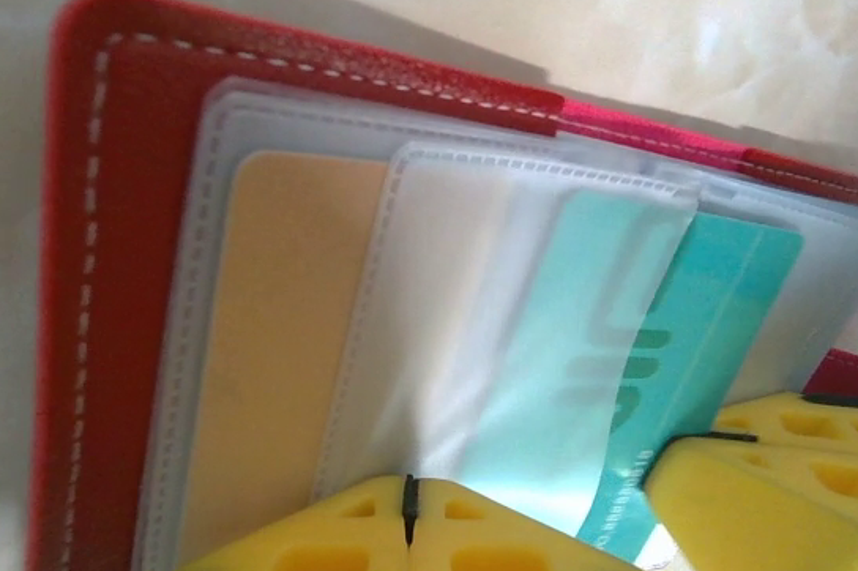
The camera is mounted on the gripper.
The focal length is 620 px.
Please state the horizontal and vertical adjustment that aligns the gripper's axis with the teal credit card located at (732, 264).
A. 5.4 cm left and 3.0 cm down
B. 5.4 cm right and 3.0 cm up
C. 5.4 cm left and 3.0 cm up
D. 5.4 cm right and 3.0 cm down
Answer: B.
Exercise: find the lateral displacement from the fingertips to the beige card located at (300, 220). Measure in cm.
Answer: 1.2 cm left.
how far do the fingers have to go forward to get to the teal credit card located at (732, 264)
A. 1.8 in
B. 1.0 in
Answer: B.
